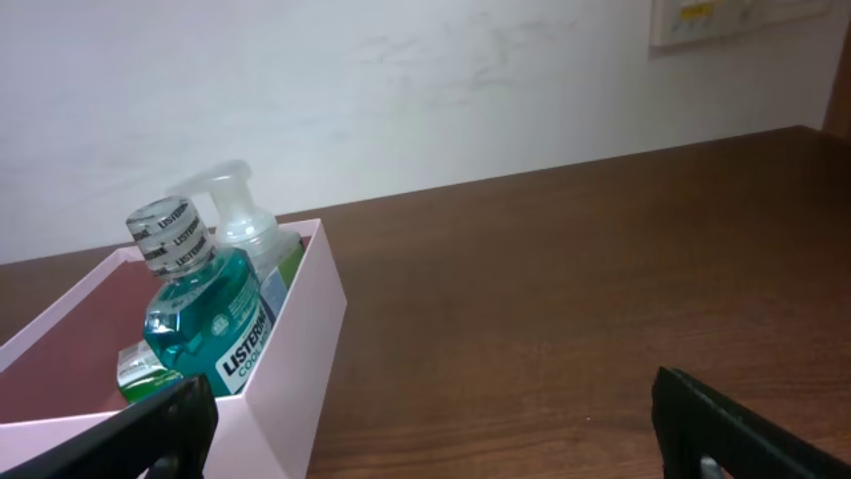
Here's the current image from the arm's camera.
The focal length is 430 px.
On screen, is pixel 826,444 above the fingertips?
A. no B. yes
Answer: A
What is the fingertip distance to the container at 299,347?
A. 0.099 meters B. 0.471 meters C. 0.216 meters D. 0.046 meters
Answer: C
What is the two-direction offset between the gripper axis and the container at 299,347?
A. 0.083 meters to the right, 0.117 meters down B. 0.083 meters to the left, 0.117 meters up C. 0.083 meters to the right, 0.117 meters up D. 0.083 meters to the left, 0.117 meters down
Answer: D
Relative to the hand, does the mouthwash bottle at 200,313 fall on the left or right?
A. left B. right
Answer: A
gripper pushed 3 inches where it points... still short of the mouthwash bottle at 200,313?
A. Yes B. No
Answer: A
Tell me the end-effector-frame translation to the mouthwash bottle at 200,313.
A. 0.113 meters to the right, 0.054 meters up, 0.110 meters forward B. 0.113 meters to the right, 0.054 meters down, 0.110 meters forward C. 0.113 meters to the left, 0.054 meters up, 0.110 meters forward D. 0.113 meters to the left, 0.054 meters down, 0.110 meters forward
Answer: D
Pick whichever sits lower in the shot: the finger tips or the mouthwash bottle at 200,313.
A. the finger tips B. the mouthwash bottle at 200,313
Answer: A
